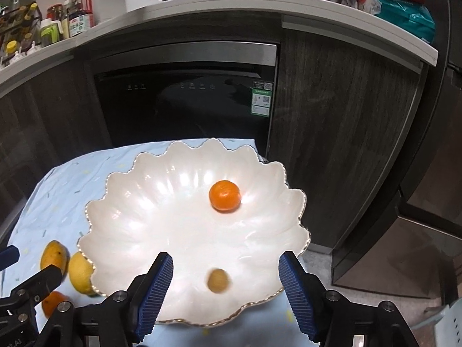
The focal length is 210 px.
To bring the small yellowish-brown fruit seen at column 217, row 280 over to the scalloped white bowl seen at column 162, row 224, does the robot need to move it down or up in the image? up
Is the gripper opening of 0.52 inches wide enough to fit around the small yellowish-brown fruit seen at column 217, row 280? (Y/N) N.
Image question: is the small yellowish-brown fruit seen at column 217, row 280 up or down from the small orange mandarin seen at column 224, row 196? down
